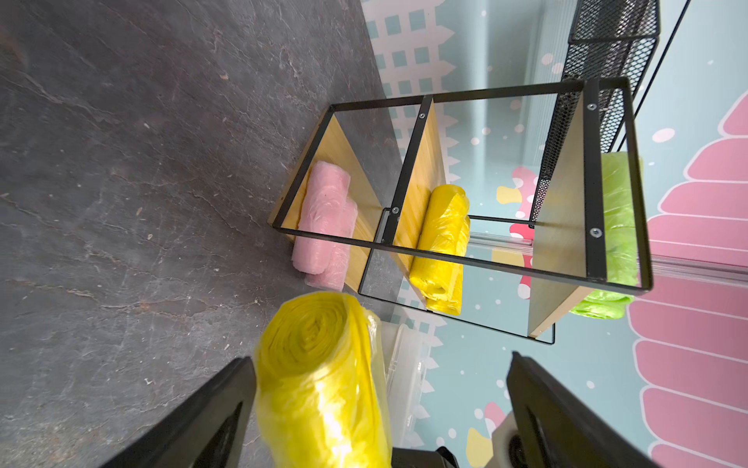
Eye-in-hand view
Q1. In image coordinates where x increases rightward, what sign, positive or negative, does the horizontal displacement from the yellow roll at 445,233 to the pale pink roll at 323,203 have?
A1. Negative.

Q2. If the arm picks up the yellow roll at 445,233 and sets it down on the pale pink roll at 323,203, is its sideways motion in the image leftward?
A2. Yes.

